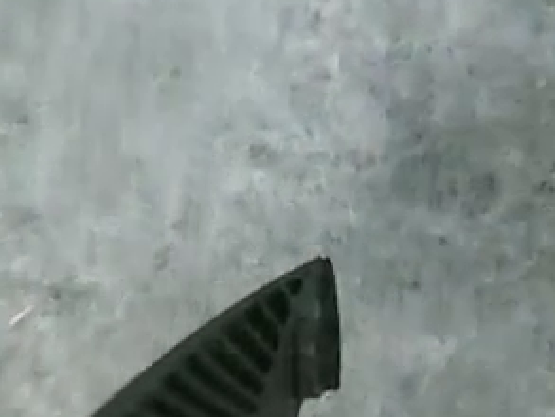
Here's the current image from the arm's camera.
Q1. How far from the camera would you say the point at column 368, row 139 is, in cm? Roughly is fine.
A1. 15

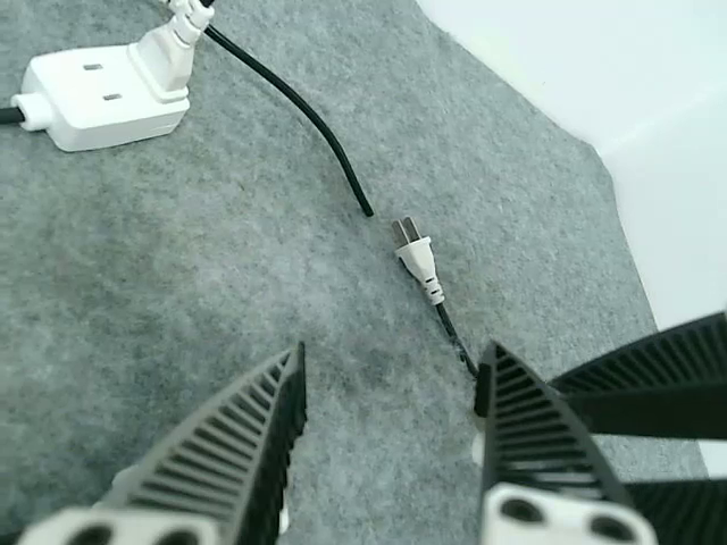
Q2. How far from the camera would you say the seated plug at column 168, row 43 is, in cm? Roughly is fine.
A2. 15

